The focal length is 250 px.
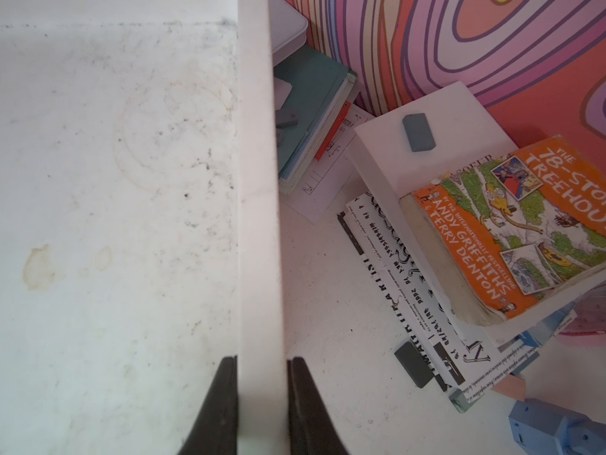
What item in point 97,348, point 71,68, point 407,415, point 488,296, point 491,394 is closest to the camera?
point 97,348

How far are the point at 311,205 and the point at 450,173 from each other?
0.575 feet

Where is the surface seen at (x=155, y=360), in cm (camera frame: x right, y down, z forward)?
(-6.2, 5.2, 9.9)

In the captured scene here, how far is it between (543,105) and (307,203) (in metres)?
0.31

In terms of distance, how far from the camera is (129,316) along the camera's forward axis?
0.332ft

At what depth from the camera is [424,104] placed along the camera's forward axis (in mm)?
354

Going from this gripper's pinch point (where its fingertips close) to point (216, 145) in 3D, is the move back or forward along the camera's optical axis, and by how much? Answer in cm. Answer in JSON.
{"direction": "forward", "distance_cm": 2.9}

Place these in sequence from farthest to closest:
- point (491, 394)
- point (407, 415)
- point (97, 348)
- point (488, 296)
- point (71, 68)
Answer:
point (491, 394) > point (407, 415) > point (488, 296) > point (71, 68) > point (97, 348)

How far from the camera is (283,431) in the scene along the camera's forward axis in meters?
0.07

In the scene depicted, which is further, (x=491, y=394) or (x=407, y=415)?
(x=491, y=394)

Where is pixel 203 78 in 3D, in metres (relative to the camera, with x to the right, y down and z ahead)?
(-0.054, -0.075, 0.130)

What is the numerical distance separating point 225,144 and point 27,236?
0.10 m

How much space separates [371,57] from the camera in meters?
0.41

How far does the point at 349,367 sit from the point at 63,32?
1.307 feet

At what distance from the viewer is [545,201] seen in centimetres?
29.6

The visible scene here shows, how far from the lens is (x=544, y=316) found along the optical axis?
0.29 m

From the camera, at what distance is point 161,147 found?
0.12 m

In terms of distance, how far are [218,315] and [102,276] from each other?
0.06 metres

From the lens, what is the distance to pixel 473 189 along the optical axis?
0.956 feet

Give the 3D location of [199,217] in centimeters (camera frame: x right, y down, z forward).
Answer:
(-4.9, -0.4, 11.5)

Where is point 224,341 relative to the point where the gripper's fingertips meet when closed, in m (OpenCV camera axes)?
(-0.021, -0.005, 0.010)

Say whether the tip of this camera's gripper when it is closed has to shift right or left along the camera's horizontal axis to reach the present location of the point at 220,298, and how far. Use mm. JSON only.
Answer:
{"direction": "left", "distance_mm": 24}

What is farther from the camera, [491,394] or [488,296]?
[491,394]

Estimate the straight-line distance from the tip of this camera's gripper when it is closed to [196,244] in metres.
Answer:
0.06

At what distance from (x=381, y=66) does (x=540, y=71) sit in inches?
7.16

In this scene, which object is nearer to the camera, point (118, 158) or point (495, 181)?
point (118, 158)

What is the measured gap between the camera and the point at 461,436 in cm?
34.0
